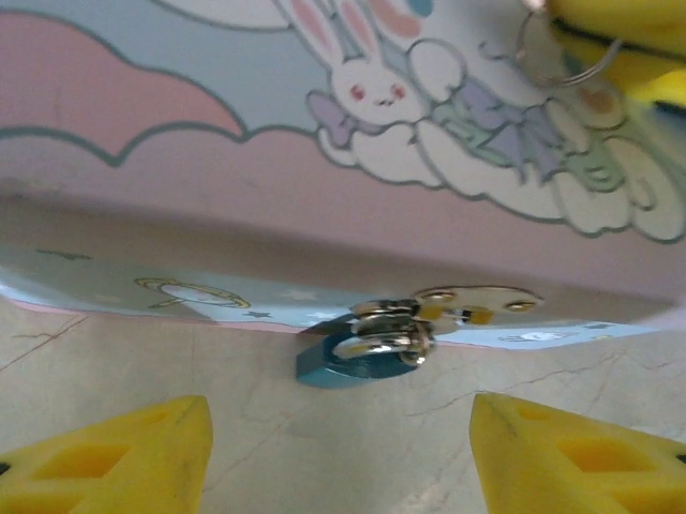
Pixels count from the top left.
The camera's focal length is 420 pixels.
- Tell me how far into the scene the padlock at (354, 359) sits, measured from the camera.
- 95 mm
- Is it more than 42 mm from the camera to point (104, 337)?
- Yep
- Point (243, 235) from the padlock at (354, 359), distance?
- 53 mm
- What's the depth of point (520, 310) in this frame?
- 80 mm
